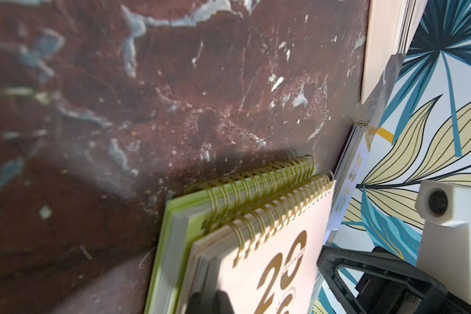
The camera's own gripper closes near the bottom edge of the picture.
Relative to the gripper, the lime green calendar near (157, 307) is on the left.
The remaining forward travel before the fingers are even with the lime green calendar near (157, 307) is 5 mm.
